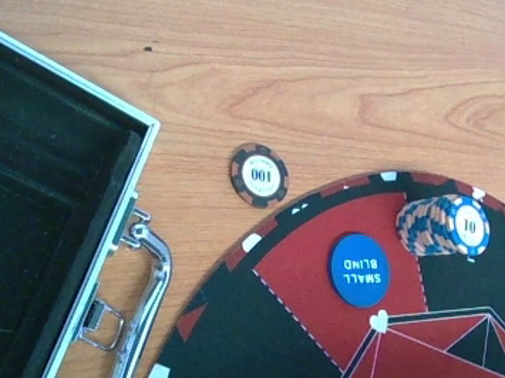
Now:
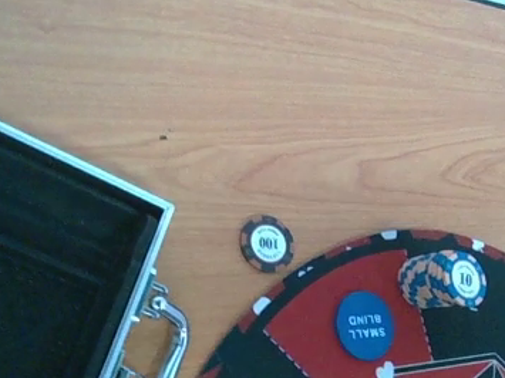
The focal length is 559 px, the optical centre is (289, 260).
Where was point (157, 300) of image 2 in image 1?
[138, 228]
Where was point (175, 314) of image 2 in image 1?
[157, 245]
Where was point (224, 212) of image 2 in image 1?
[213, 138]
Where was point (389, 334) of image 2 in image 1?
[384, 281]
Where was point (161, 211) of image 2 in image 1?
[145, 127]
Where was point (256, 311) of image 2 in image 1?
[246, 249]
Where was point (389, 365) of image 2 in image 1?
[383, 314]
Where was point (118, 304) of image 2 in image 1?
[94, 230]
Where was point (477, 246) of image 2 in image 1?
[477, 195]
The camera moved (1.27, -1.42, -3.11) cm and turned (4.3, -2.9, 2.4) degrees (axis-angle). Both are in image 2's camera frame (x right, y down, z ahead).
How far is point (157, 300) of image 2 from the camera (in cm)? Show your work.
Match in image 1: (138, 228)
Lens distortion: small
Without the rotation = (138, 228) rotated by (-4.3, 2.9, -2.4) degrees = (168, 276)
Parallax in y = 276 - 300 = -24 px
Pixels from centre = 276 - 260 = 16 px
Depth = (focal length * move down - pixels from centre * move ahead) / parallax = (559 * (-1.42) - 16 * (-3.11)) / (-24) = (-793.78 - (-49.76)) / (-24) = -744.02 / (-24) = 31.0 cm
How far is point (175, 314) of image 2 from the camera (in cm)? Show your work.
Match in image 1: (157, 245)
Lens distortion: small
Without the rotation = (157, 245) rotated by (-4.3, 2.9, -2.4) degrees = (187, 292)
Parallax in y = 292 - 314 = -22 px
Pixels from centre = 292 - 260 = 32 px
Depth = (focal length * move down - pixels from centre * move ahead) / parallax = (559 * (-1.42) - 32 * (-3.11)) / (-22) = (-793.78 - (-99.52)) / (-22) = -694.26 / (-22) = 31.6 cm
